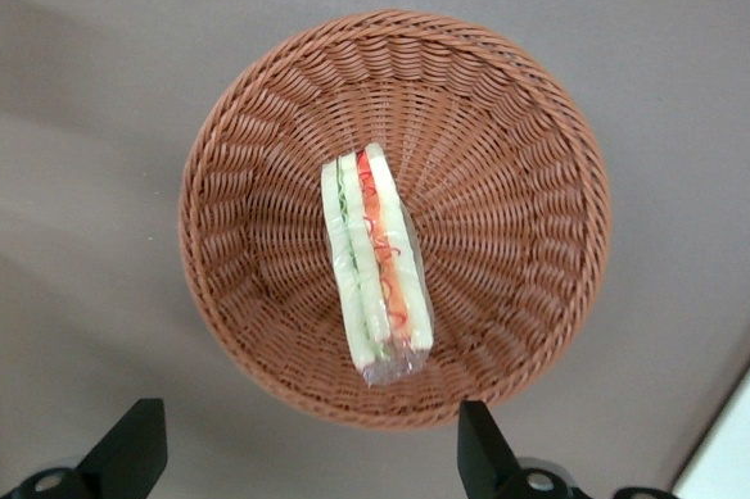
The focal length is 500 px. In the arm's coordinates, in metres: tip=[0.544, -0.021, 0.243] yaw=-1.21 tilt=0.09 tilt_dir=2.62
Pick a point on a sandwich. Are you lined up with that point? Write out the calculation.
Sandwich: at (375, 266)
Where the gripper would land: (347, 284)
Gap right in the picture ≈ 0.017 m
Gap up in the picture ≈ 0.010 m
Picture right, in the arm's axes = (cos(yaw), sin(yaw)) = (cos(-1.21), sin(-1.21)) = (0.353, -0.936)
Picture up, in the arm's axes = (-sin(yaw), cos(yaw)) = (0.936, 0.353)
Move = gap right × picture right + gap up × picture up = 0.017 × (0.353, -0.936) + 0.010 × (0.936, 0.353) = (0.015, -0.012) m
New position = tip + move = (0.544, -0.021) + (0.015, -0.012) = (0.559, -0.033) m
Distance to move = √(0.015² + (-0.012)²) = 0.019 m
Lined up (within 0.02 m)? 0.019 < 0.02, so yes
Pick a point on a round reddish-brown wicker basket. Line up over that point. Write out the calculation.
Round reddish-brown wicker basket: at (505, 100)
Where the gripper would land: (347, 284)
Gap right in the picture ≈ 0.101 m
Gap up in the picture ≈ 0.108 m
Picture right, in the arm's axes = (cos(yaw), sin(yaw)) = (cos(-1.21), sin(-1.21)) = (0.353, -0.936)
Picture up, in the arm's axes = (-sin(yaw), cos(yaw)) = (0.936, 0.353)
Move = gap right × picture right + gap up × picture up = 0.101 × (0.353, -0.936) + 0.108 × (0.936, 0.353) = (0.137, -0.056) m
New position = tip + move = (0.544, -0.021) + (0.137, -0.056) = (0.681, -0.077) m
Distance to move = √(0.137² + (-0.056)²) = 0.148 m
Lined up before the move (within 0.02 m)? 0.148 ≥ 0.02, so no
